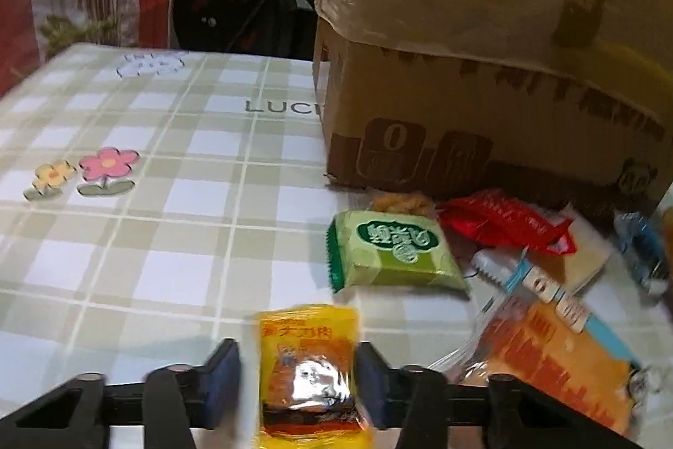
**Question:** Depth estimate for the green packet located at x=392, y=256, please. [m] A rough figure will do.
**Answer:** 0.20 m

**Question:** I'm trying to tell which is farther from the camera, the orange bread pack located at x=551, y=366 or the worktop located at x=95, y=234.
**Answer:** the worktop

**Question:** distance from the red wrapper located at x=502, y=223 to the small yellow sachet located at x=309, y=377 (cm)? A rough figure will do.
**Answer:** 15 cm

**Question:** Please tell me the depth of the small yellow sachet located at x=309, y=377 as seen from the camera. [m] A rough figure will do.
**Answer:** 0.15 m

